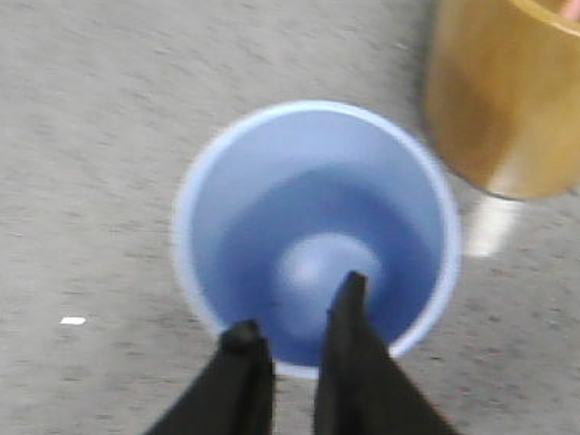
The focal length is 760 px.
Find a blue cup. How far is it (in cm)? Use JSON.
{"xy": [308, 192], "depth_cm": 26.4}
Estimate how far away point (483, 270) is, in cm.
30.6
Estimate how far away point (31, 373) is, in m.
0.31
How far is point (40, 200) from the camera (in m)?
0.33
